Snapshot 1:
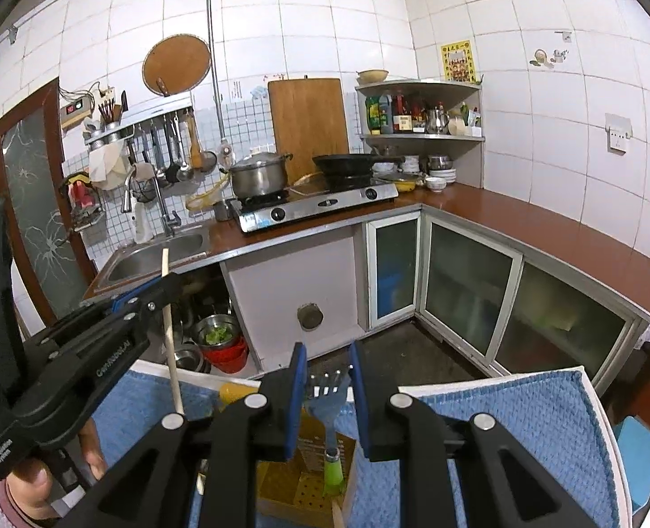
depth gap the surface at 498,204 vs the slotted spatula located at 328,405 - 103 cm
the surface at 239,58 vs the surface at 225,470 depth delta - 106 cm
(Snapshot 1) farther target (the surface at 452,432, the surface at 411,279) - The surface at 411,279
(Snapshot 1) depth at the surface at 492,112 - 116 cm
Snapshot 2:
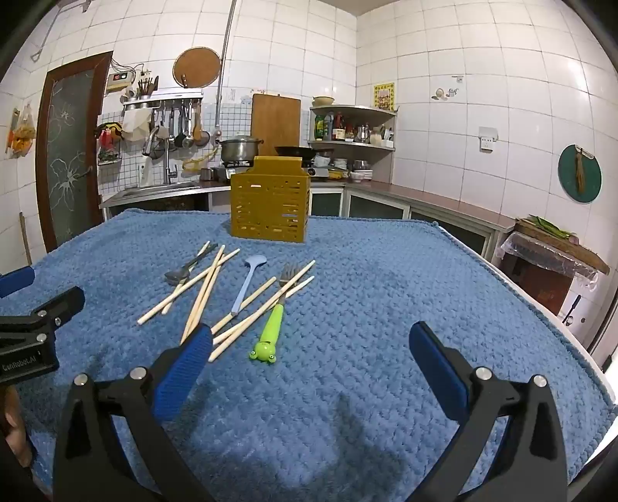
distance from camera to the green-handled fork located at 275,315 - 24 cm
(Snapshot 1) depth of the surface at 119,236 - 119 cm
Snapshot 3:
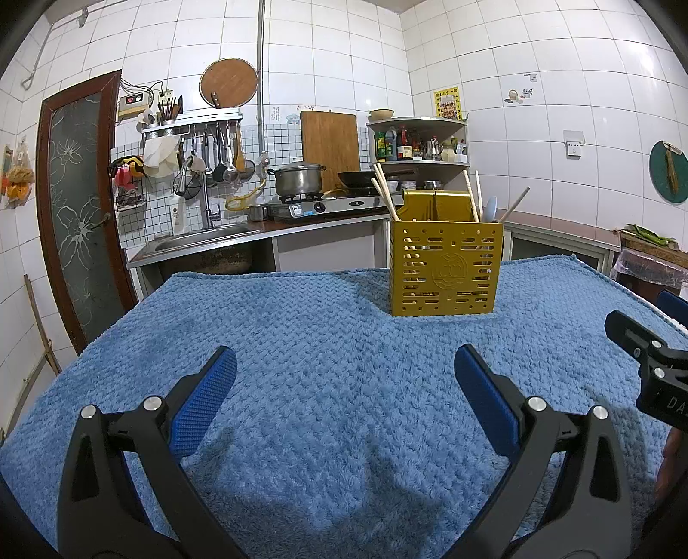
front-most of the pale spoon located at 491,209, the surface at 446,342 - The surface at 446,342
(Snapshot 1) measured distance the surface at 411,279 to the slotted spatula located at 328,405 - 136 cm
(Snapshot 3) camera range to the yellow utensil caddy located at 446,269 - 33 cm
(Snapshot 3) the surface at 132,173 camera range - 100 cm
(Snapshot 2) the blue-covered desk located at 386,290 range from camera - 32 cm
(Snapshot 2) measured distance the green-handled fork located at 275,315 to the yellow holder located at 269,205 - 26 cm
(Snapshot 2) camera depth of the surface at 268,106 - 161 cm
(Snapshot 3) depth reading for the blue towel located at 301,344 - 30 cm
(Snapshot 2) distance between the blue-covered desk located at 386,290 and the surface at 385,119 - 196 cm
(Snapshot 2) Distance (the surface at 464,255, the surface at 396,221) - 24 cm
